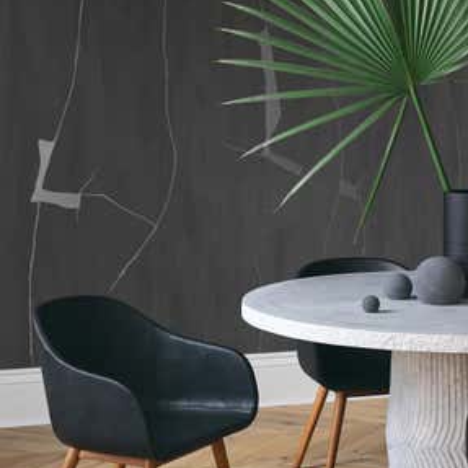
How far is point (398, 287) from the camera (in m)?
3.092
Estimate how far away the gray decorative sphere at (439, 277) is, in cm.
299.2
